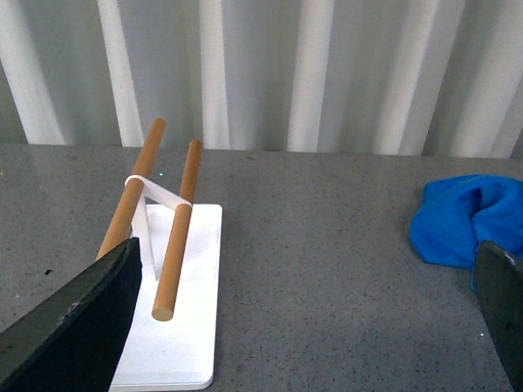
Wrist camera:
In this image, the depth of the blue towel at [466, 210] is roughly 44.6 cm.
Relative to the gripper, the blue towel is on the right.
